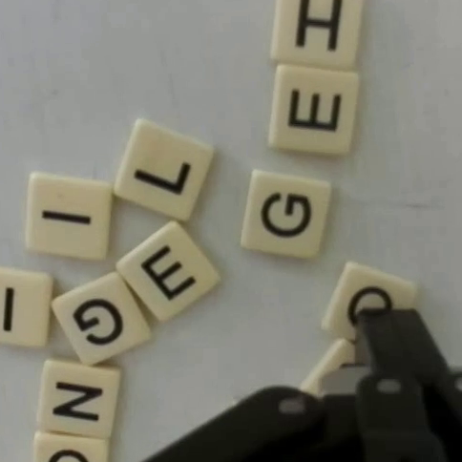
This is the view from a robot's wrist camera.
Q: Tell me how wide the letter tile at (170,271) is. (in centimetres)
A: About 2.0 centimetres
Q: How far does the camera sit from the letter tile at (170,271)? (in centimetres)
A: About 16.8 centimetres
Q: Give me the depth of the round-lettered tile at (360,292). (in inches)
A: About 6.9 inches
